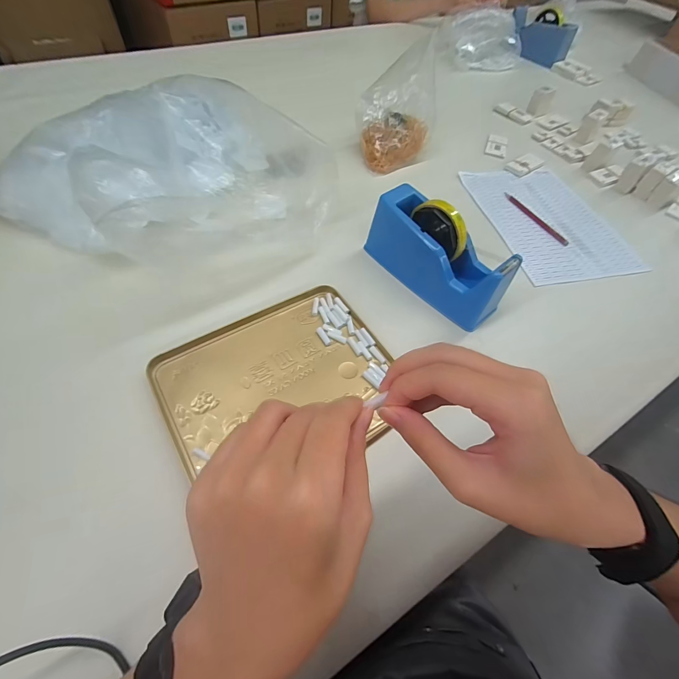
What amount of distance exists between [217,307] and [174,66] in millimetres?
854

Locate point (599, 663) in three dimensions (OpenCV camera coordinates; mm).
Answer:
(726, 904, 928)

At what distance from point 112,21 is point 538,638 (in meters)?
2.97

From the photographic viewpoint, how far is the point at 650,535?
0.18 meters

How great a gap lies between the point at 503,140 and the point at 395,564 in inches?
33.01

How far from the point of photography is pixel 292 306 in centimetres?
44.4

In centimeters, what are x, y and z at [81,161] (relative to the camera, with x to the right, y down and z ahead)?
(-28.2, -19.4, 36.3)

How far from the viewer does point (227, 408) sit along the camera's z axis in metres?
0.36

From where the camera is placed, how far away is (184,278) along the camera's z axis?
0.48 metres

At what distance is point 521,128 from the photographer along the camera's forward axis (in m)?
0.78

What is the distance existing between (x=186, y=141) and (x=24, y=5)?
177.2 cm

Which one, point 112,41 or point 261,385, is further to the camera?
point 112,41

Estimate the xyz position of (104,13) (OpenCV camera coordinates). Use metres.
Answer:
(-1.087, -1.508, 1.537)

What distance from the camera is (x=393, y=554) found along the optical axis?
29.5cm

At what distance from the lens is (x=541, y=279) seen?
1.654ft

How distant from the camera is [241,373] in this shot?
386 mm

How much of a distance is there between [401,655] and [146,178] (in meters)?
0.60

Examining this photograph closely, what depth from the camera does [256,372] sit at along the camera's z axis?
389 millimetres

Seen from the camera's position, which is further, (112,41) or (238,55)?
(112,41)

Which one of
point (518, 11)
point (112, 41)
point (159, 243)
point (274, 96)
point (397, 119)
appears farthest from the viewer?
point (112, 41)

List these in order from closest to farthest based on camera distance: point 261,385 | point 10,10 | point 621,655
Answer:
point 261,385 → point 621,655 → point 10,10

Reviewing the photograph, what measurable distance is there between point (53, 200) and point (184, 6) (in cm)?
145.8

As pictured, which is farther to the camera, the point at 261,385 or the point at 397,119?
the point at 397,119
